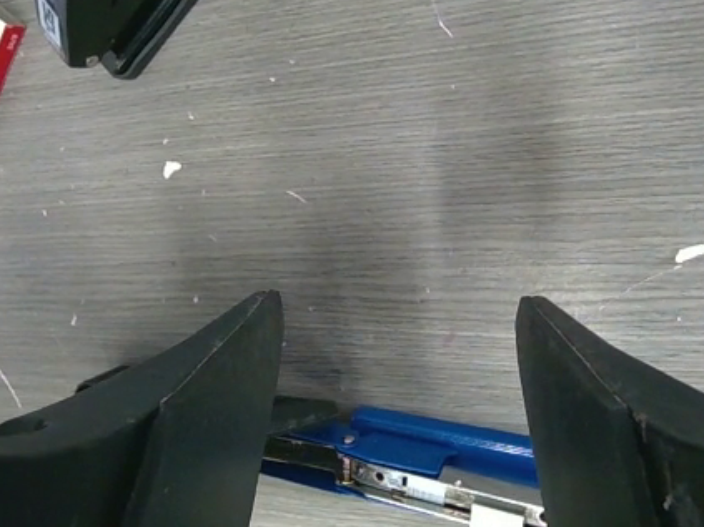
### Depth-wise, which is further back, the spot at pixel column 137, row 501 or the spot at pixel column 483, row 268?
The spot at pixel column 483, row 268 is further.

### Depth-wise, which is further back, the spot at pixel column 100, row 197 or the spot at pixel column 52, row 476?
The spot at pixel column 100, row 197 is further.

### Depth-wise, which is further back, the spot at pixel column 348, row 348 or the spot at pixel column 684, row 484?
The spot at pixel column 348, row 348 is further.

### What's the straight distance from the spot at pixel column 100, row 197 over to the spot at pixel column 52, row 476? Answer in cm.
Close to 29.2 cm.

### Tell me how far into the scene the spot at pixel column 17, row 100 sits, measured from the camera. Answer in cm.
33.4 cm or so.

